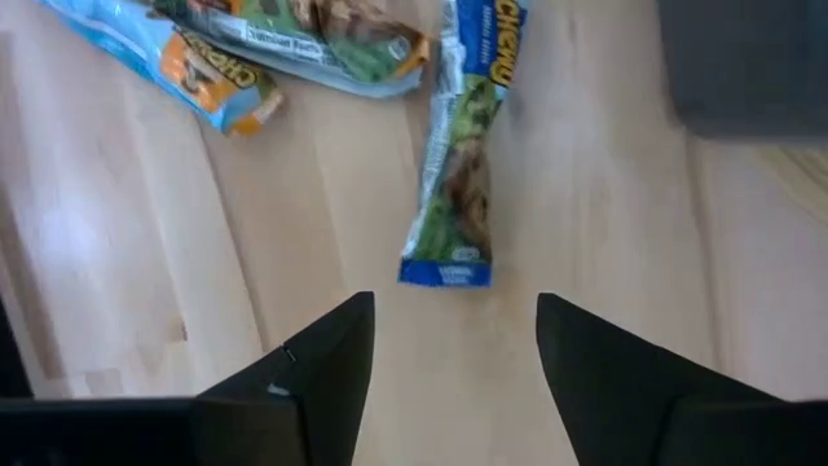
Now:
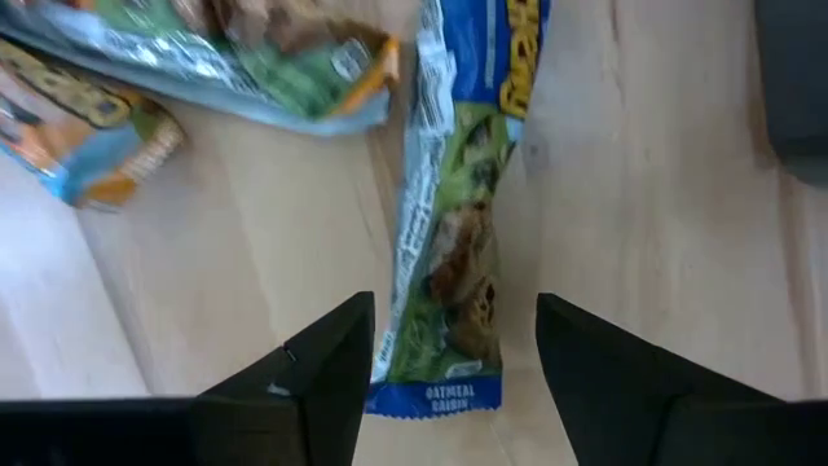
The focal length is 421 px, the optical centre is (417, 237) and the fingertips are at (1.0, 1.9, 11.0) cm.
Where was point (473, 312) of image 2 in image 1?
[473, 210]
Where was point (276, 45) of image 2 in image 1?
[353, 37]
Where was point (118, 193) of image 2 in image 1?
[249, 130]
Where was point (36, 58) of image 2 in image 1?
[207, 44]
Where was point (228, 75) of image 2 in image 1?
[320, 55]
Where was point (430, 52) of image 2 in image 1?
[448, 43]
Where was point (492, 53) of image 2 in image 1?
[486, 44]
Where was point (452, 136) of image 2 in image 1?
[461, 95]
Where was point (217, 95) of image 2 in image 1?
[311, 70]
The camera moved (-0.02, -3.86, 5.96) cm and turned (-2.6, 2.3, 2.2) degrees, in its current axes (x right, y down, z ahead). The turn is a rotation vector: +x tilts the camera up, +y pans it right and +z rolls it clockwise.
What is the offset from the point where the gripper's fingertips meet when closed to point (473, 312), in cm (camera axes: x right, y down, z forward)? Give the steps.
Same point in image 1: (473, 210)
Lens distortion: small
With the camera's turn undone = (473, 210) rotated by (2.6, -2.3, -2.2) degrees = (455, 189)
Disparity in y = 189 − 312 = -123 px
Pixels from centre = 189 − 237 = -48 px
Depth = (focal length × move down − pixels from centre × move ahead) / disparity = (421 × (-3.86) − (-48) × 5.96) / (-123) = (-1625.06 − (-286.08)) / (-123) = -1338.98 / (-123) = 10.9 cm
Right of the camera = (x − centre x) × depth / focal length = (473 − 417) × 10.9 / 421 = 1.4 cm
Down from the camera = (y − centre y) × depth / focal length = (312 − 237) × 10.9 / 421 = 1.9 cm
Offset = (right, down, depth) − fingertips = (1.4, 1.9, 10.9) − (1.0, 1.9, 11.0) = (0.4, 0.0, -0.1) cm
Between the fingers? yes
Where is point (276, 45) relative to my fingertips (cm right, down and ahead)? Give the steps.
Same point in image 1: (353, 37)
Lens distortion: small
With the camera's turn undone = (353, 37) rotated by (2.6, -2.3, -2.2) degrees = (326, 14)
Disparity in x = 326 − 276 = 50 px
Pixels from centre = 326 − 417 = -91 px
Depth = (focal length × move right − pixels from centre × move ahead) / disparity = (421 × (-0.02) − (-91) × 5.96) / 50 = (-8.42 − (-542.36)) / 50 = 533.94 / 50 = 10.7 cm
Right of the camera = (x − centre x) × depth / focal length = (276 − 417) × 10.7 / 421 = -3.6 cm
Down from the camera = (y − centre y) × depth / focal length = (45 − 237) × 10.7 / 421 = -4.9 cm
Offset = (right, down, depth) − fingertips = (-3.6, -4.9, 10.7) − (1.0, 1.9, 11.0) = (-4.6, -6.8, -0.3) cm
Between the fingers? no
